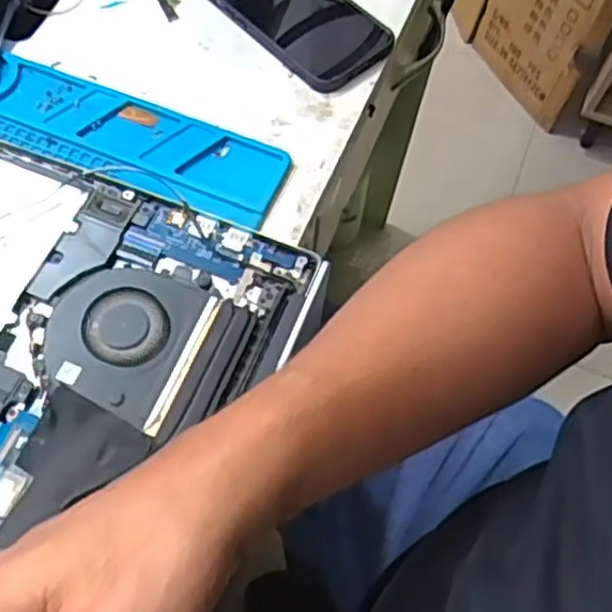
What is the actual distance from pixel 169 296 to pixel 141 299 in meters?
0.015

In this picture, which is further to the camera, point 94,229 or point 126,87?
point 126,87

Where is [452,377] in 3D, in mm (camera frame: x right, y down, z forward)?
(65, 31, 342)

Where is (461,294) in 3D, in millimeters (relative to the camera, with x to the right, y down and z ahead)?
(71, -6, 344)

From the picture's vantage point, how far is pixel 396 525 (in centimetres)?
58.7

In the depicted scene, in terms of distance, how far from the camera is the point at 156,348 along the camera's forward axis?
396mm

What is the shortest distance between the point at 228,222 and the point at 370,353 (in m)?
0.155

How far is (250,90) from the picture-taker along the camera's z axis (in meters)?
0.494

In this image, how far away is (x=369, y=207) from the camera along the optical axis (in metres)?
1.293

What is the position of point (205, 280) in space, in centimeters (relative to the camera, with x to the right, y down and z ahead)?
(-5.7, -1.5, 41.7)

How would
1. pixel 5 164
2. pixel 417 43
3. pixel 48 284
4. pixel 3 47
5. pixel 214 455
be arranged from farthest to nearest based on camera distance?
pixel 417 43 > pixel 3 47 > pixel 5 164 > pixel 48 284 > pixel 214 455

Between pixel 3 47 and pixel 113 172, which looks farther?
pixel 3 47

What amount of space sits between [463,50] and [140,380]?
1.341 metres

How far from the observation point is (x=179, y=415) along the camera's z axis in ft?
1.248

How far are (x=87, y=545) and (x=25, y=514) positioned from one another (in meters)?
0.110

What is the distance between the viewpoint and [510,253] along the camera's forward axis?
0.356 meters

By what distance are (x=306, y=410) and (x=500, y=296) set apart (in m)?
0.110

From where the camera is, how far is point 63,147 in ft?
1.521

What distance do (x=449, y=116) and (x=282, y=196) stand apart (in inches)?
42.78

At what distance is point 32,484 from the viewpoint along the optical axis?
14.13 inches

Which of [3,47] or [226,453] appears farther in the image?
[3,47]

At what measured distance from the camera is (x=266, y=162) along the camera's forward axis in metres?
0.466

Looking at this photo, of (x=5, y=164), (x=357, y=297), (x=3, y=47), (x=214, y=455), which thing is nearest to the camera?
(x=214, y=455)
